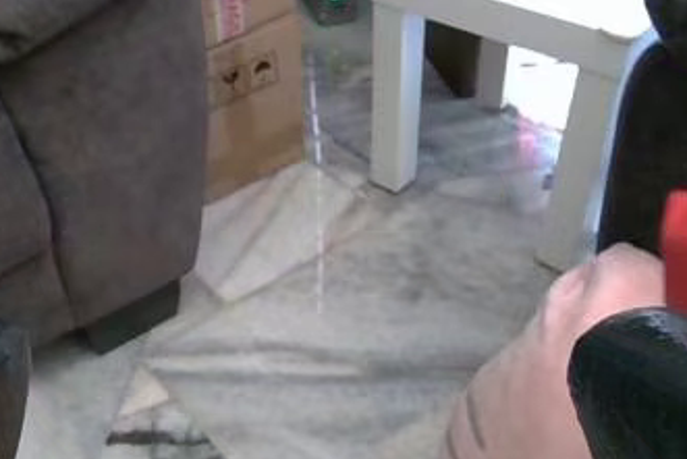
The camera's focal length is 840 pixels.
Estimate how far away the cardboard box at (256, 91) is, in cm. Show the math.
Real size ≈ 22.6 cm
Edges: (255, 180), (257, 30)
Size in the image = √((257 − 255)² + (180 − 30)²) = 150 px
Depth = focal length × real size ÷ size in the image = 840 × 22.6 ÷ 150 = 126.6 cm
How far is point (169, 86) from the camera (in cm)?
87.0
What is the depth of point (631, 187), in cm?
68.9
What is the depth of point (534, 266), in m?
1.118
